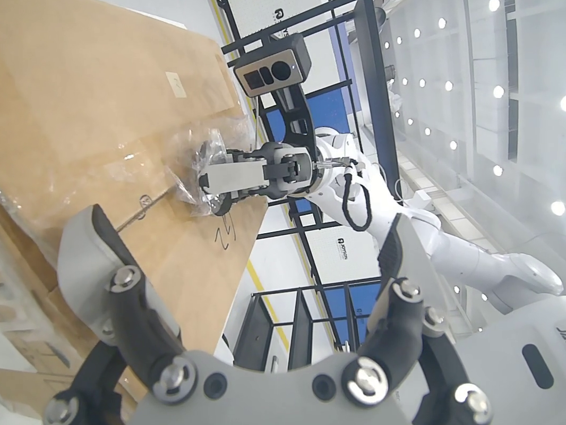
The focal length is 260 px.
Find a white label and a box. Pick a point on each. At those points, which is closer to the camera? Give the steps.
White label: at (173, 78), depth ≈ 20.1 cm
Box: at (70, 96), depth ≈ 11.3 cm
Comparison: 11.3 < 20.1
Answer: box
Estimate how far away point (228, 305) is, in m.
0.211
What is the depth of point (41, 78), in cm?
10.1
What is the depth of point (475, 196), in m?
4.440
